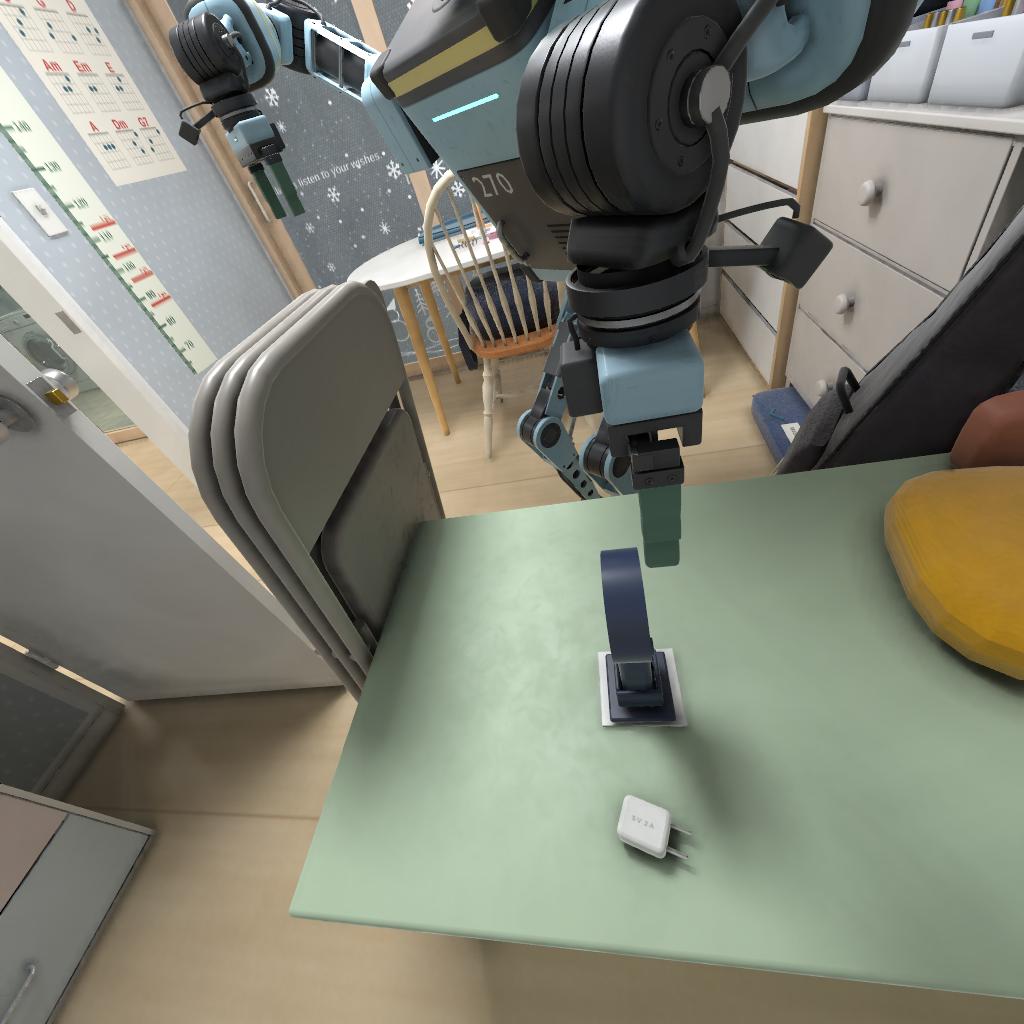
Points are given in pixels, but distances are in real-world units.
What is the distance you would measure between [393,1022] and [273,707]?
78.1 cm

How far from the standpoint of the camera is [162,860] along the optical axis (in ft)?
3.45

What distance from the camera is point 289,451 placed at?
0.47 metres

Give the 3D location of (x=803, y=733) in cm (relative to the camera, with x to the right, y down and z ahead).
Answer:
(29.1, 22.1, 44.0)

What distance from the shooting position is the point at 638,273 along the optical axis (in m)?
0.20

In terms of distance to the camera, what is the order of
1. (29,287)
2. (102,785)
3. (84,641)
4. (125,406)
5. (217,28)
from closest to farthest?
1. (217,28)
2. (84,641)
3. (102,785)
4. (29,287)
5. (125,406)

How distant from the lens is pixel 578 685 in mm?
534

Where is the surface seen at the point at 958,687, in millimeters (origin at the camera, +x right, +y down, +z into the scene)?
(440, 173, 435)

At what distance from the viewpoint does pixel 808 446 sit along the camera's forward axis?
32.37 inches

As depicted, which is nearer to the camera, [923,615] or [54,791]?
[923,615]

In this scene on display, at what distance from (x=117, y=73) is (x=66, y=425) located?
1.98 meters

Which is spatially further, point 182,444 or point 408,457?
point 182,444

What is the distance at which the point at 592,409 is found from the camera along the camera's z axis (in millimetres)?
264

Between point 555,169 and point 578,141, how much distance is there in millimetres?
21

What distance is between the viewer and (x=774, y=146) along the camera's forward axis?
1.42 metres

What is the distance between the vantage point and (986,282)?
21.71 inches

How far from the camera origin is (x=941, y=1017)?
62.3cm

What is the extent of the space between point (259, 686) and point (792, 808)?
1.37 metres

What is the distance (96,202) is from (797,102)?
2.25 metres

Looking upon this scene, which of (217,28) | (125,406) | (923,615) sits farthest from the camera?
(125,406)

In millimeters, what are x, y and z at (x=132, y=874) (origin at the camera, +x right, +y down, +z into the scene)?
(-898, 857, 1043)

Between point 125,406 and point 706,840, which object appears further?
point 125,406

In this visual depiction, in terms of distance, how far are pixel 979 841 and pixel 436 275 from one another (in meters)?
1.59
